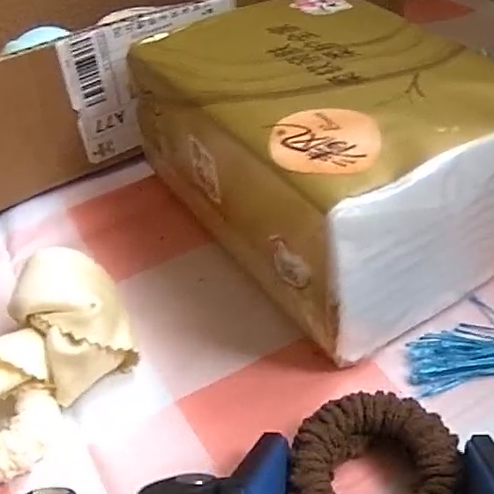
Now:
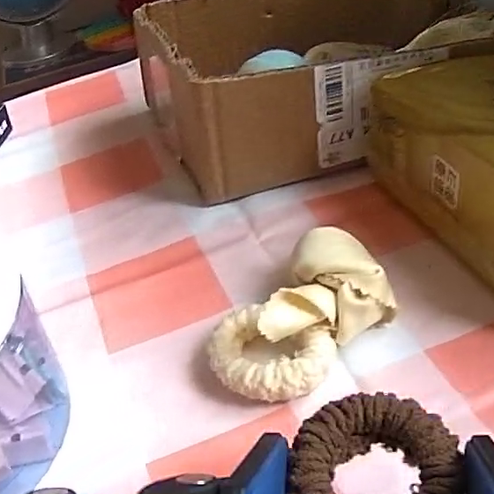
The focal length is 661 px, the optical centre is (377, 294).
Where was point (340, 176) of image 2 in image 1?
[118, 171]
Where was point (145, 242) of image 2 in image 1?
out of view
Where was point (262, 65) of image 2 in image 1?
[18, 49]
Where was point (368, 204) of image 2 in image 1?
[142, 204]
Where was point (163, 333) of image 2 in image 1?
out of view
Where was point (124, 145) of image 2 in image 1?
out of view
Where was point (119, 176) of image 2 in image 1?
out of view
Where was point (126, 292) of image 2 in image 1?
out of view
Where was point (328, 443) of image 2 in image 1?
on the gripper
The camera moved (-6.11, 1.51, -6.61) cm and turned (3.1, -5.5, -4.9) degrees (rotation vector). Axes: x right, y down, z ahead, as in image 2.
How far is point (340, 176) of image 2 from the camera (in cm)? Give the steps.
Same point in image 1: (118, 171)
Lens distortion: too large to triangulate
Depth by eye ≈ 34.2 cm
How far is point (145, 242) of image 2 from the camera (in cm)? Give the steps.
Same point in image 1: out of view, so can't triangulate
Depth by eye ≈ 30.2 cm
